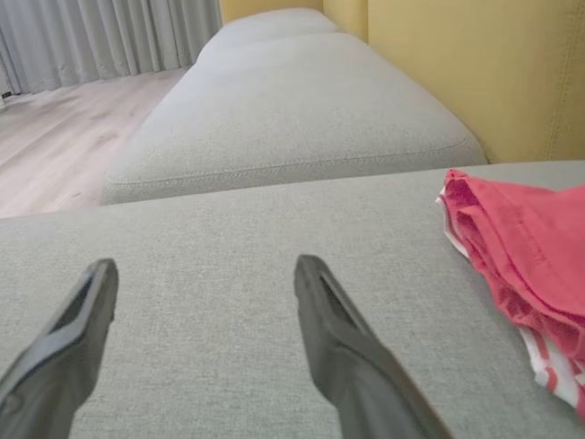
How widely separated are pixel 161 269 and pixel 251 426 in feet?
0.470

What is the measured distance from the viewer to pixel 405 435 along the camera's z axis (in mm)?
66

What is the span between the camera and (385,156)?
1.964 ft

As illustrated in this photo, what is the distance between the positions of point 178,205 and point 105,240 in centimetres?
9.0

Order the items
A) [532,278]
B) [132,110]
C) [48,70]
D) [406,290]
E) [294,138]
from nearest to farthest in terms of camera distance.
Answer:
[532,278]
[406,290]
[294,138]
[132,110]
[48,70]

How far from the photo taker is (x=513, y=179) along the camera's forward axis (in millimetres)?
426

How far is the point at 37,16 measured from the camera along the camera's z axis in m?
3.282

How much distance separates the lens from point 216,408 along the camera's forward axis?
0.206 m

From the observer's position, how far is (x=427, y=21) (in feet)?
2.949

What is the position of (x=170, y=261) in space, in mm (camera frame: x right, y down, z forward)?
(-88, 31, 314)

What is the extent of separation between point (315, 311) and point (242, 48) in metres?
1.335

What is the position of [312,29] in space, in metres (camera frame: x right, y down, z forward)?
(0.066, -0.682, 1.653)

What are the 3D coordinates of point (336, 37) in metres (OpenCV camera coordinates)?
(0.121, -0.536, 1.371)

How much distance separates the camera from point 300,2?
254.5 cm

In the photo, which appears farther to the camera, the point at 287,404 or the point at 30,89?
the point at 30,89

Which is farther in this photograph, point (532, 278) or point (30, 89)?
point (30, 89)

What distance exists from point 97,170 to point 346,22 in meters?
1.084

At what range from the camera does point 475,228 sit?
0.277 m

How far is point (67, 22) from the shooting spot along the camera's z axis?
3.311m

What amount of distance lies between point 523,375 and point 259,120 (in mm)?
529

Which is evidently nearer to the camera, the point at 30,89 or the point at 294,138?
the point at 294,138

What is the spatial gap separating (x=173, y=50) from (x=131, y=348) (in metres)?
3.644

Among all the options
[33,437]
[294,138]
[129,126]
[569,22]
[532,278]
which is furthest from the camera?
[129,126]
